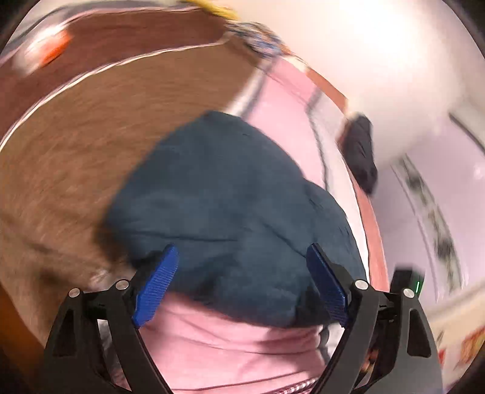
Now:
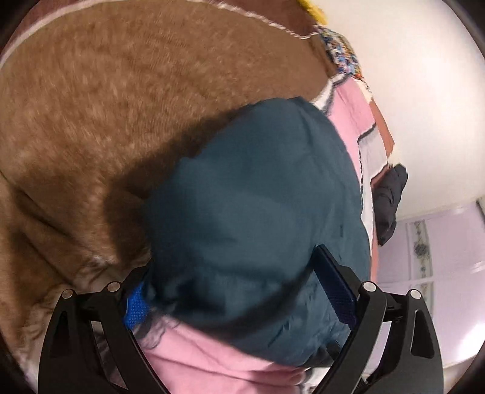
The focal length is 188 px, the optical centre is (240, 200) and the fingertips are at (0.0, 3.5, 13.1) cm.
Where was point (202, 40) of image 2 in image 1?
[119, 105]
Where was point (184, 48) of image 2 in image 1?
[108, 120]
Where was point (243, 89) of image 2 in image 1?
[160, 129]
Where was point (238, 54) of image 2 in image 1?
[151, 100]
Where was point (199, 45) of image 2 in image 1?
[118, 110]
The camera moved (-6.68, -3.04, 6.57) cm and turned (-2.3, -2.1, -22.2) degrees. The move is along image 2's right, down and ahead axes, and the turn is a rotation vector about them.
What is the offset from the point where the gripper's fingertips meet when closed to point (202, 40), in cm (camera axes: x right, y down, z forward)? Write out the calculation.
In image 1: (119, 105)
Lens distortion: too large to triangulate
Depth ≈ 15.8 cm
Right of the camera ≈ -4.5 cm
Down from the camera ≈ -18.8 cm
From the fingertips = (right, down, depth) − fingertips = (-4.5, -18.8, 15.8) − (0.0, 3.5, 13.1) = (-4.5, -22.3, 2.7) cm
Would closing now pinch that exact spot? no
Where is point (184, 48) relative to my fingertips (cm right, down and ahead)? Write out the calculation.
In image 1: (108, 120)
Lens distortion: too large to triangulate
Depth ≈ 14.0 cm
Right of the camera ≈ -5.8 cm
Down from the camera ≈ -15.6 cm
From the fingertips = (right, down, depth) − fingertips = (-5.8, -15.6, 14.0) − (0.0, 3.5, 13.1) = (-5.8, -19.1, 0.9) cm
Would closing now pinch that exact spot? no
